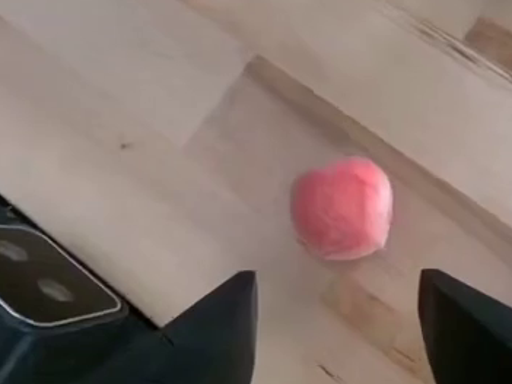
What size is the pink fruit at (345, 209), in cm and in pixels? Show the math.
True size ≈ 2.9 cm
Endpoints: (294, 223), (393, 198)
Size in the image = sqrt((393 - 294)^2 + (223 - 198)^2) = 102 px
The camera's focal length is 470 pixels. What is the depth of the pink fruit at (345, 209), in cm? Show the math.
Depth = focal length * true size / size in the image = 470 * 2.9 / 102 = 13.4 cm
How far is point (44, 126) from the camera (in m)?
0.171
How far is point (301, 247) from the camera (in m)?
0.156
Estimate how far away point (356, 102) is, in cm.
16.2
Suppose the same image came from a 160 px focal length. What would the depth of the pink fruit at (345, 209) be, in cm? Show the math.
Depth = focal length * true size / size in the image = 160 * 2.9 / 102 = 4.5 cm
